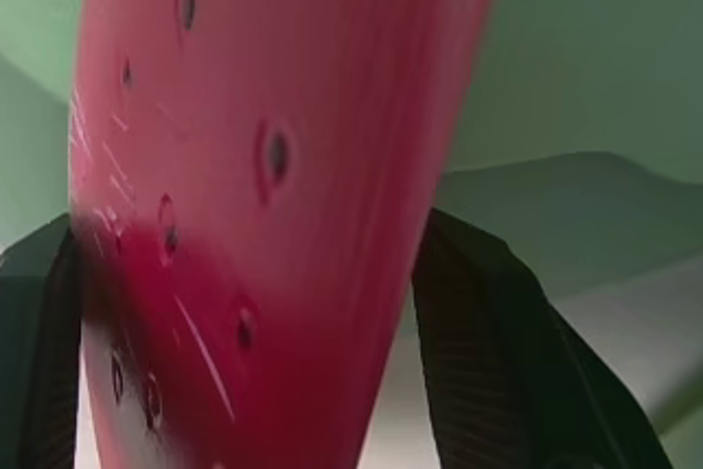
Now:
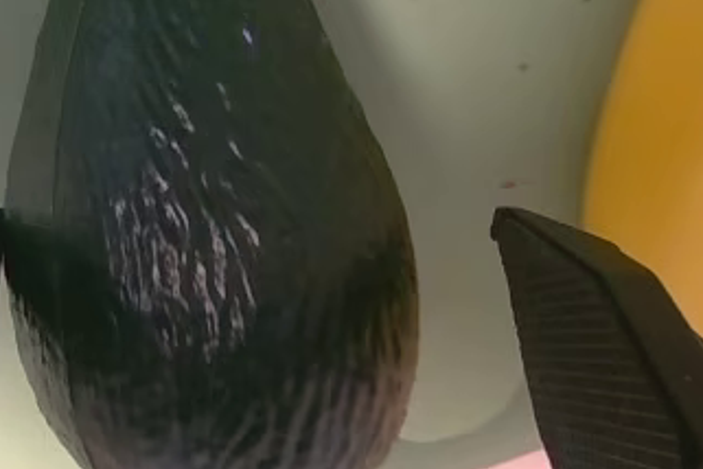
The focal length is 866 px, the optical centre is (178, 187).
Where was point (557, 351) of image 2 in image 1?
on the gripper
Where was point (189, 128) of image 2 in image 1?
out of view
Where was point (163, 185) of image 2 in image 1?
out of view
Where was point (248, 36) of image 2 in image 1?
out of view
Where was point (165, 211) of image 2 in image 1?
out of view
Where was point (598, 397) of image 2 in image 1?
on the gripper
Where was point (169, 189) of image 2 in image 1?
out of view
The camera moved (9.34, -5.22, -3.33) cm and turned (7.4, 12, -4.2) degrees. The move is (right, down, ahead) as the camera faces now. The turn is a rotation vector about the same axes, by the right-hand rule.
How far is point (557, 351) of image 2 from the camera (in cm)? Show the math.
Same point in image 1: it moves with the camera, so can't triangulate
Depth by eye ≈ 10.9 cm
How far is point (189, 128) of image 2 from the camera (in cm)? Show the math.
Same point in image 1: out of view, so can't triangulate
Depth by eye ≈ 10.7 cm
